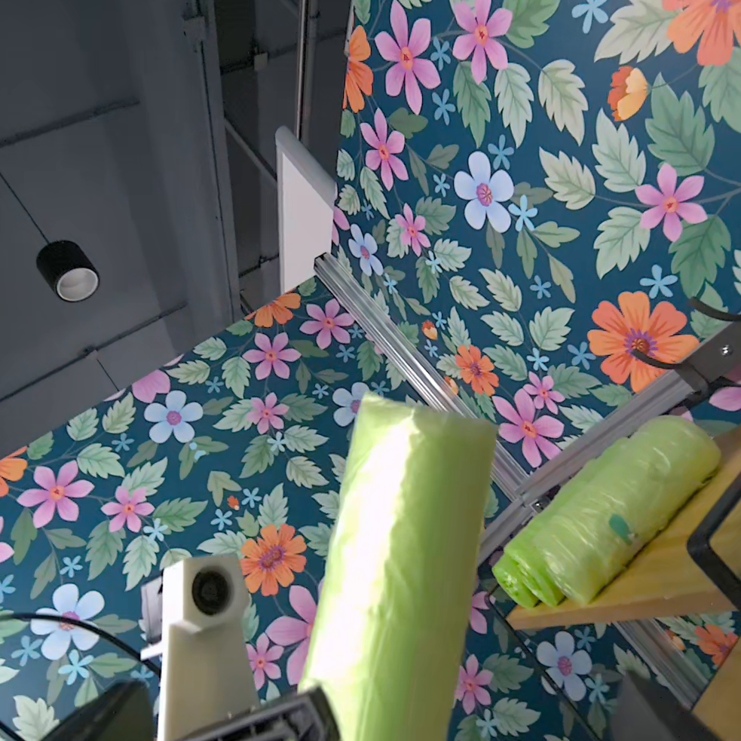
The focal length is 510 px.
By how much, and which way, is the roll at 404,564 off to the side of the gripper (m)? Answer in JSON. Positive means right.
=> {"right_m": 0.010}
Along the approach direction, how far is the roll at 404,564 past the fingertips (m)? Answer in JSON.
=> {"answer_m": 0.054}
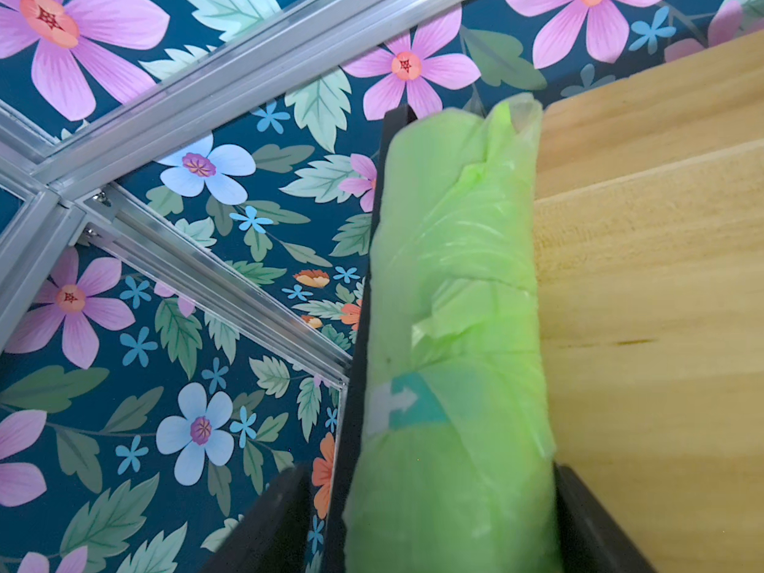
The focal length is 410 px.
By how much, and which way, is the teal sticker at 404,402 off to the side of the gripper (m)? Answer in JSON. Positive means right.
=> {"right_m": -0.006}
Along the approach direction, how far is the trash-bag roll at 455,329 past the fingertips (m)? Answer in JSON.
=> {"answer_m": 0.013}
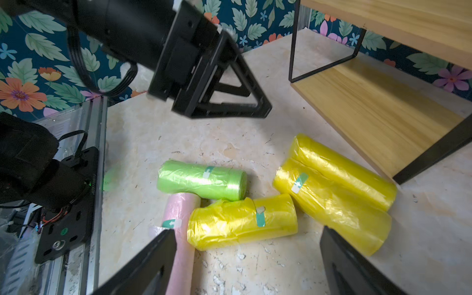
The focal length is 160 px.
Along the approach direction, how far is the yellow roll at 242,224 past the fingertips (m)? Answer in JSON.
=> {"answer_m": 0.077}
